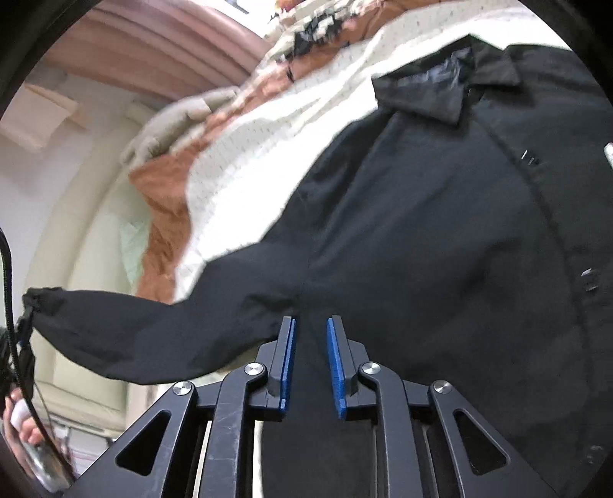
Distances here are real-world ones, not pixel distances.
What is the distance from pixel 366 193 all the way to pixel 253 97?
483 millimetres

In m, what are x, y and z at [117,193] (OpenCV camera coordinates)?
(-0.936, -0.339, 0.825)

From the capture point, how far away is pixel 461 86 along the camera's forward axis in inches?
5.97

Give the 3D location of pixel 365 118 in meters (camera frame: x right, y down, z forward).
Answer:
(0.062, -0.160, 0.222)

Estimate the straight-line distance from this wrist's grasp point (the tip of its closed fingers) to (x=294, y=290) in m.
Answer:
0.09

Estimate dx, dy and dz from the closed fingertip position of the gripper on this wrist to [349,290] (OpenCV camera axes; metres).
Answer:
(0.029, -0.016, 0.049)

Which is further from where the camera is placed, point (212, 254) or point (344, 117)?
point (212, 254)

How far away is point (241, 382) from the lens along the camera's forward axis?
0.234 ft

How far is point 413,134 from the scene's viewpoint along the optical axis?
7.27 inches

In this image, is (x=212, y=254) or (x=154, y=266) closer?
(x=212, y=254)

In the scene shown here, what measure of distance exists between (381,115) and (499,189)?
149mm

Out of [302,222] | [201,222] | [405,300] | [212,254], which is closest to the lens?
[405,300]

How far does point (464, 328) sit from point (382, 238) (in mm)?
92

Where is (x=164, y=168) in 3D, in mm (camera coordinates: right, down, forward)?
(-482, -312, 629)

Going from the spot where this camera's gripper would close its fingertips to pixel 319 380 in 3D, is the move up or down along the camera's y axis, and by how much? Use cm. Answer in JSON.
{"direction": "down", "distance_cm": 5.3}

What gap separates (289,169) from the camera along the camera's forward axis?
341 mm

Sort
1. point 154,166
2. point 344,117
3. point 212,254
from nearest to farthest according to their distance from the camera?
point 344,117
point 212,254
point 154,166

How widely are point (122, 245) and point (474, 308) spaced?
3.676 feet

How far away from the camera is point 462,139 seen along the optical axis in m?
0.15

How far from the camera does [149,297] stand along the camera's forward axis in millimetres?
584

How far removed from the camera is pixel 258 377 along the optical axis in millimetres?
76

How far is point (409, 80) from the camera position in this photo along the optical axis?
0.20 meters

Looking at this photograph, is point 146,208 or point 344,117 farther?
point 146,208

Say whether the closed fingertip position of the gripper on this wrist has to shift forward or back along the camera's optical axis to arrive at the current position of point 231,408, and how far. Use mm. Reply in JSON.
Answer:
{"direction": "back", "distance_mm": 71}

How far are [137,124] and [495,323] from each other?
173.3cm

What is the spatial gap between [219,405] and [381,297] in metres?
0.13

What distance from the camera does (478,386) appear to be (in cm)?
9.0
